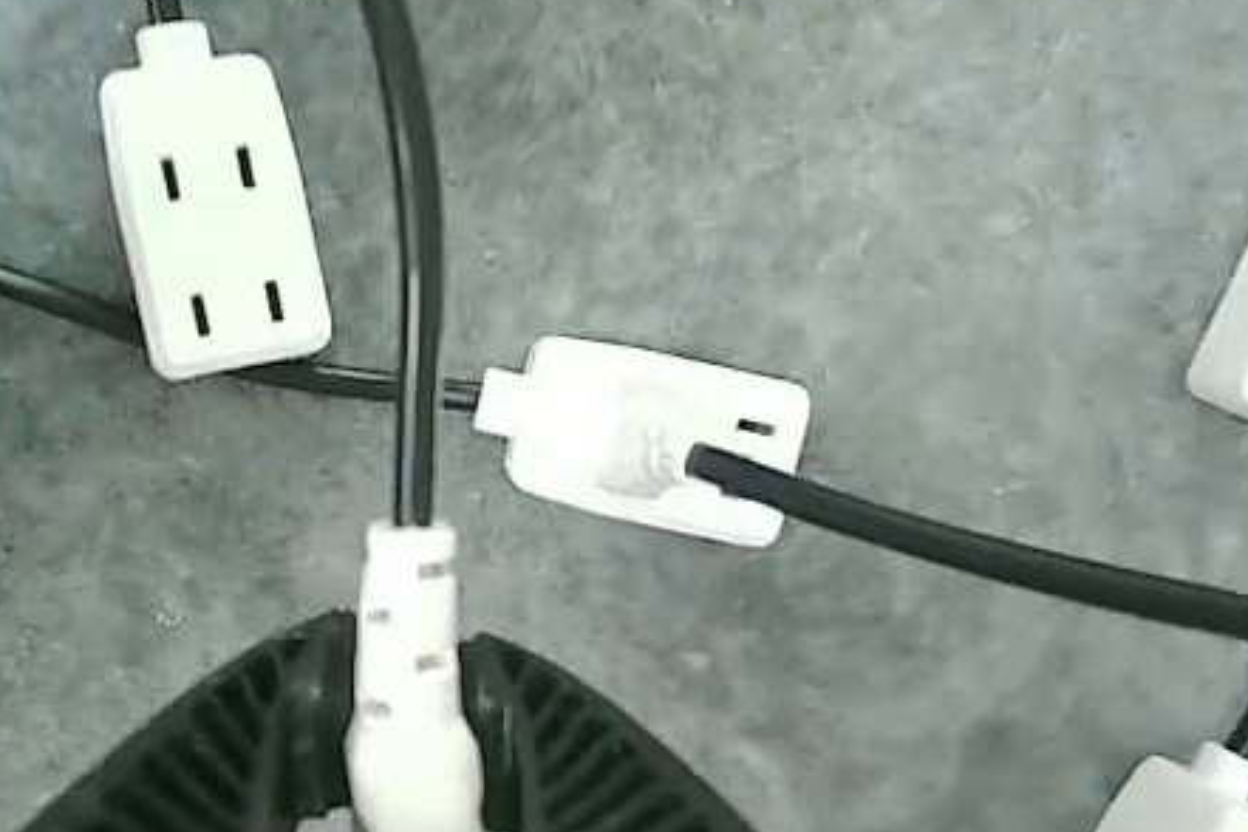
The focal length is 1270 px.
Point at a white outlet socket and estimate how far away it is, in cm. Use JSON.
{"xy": [216, 230], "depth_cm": 20.4}
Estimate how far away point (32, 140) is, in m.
0.218
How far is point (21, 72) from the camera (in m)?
0.216
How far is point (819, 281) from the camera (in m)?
0.239
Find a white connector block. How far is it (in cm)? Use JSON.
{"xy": [646, 440], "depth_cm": 21.7}
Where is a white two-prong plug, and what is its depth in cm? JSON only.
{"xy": [408, 757], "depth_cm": 11.6}
